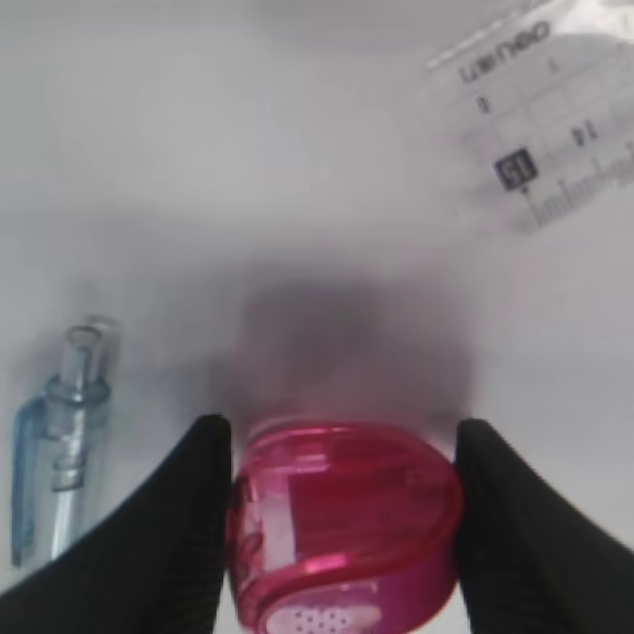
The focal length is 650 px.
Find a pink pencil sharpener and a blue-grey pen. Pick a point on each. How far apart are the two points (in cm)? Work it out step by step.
Pink pencil sharpener: pixel (345, 514), depth ≈ 9.4 cm
Blue-grey pen: pixel (60, 428), depth ≈ 11.3 cm
Difference in the image plane ≈ 5.0 cm
Depth difference = 11.3 - 9.4 = 1.9 cm
Straight-line distance = sqrt(difference in the image plane^2 + depth difference^2) = sqrt(5.0^2 + 1.9^2) = 5.3 cm
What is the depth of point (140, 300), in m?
0.111
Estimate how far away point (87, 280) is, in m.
0.110
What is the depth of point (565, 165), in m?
0.102
